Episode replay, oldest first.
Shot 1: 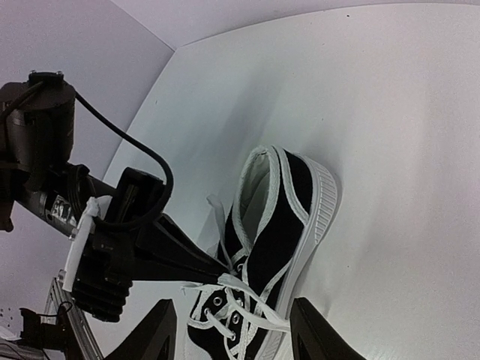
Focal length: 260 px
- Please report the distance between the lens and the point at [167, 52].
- 68.4 centimetres
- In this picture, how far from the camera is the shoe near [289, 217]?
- 18.2 centimetres
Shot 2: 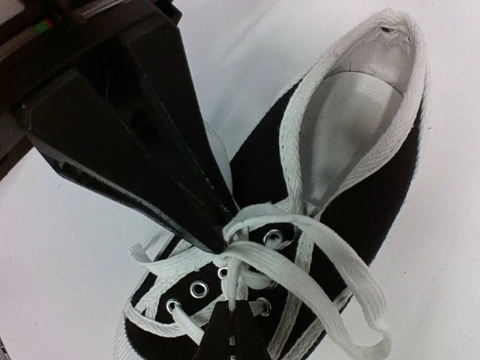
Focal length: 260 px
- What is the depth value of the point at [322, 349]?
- 12.0 centimetres
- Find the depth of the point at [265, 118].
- 11.1 centimetres
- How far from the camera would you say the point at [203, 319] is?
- 10.3 centimetres
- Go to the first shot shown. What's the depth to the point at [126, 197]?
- 17.4 centimetres
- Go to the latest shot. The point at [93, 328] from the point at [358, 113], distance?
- 23.6 centimetres
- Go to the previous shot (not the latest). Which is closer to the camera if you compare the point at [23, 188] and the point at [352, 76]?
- The point at [23, 188]
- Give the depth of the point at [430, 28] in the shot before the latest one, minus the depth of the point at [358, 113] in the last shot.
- 9.5 centimetres
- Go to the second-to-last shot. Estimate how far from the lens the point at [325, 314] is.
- 19.1 centimetres
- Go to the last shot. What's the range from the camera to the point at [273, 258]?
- 8.2 centimetres
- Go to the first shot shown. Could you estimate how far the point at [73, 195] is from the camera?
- 16.8 centimetres
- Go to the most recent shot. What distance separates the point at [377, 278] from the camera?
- 12.4 centimetres
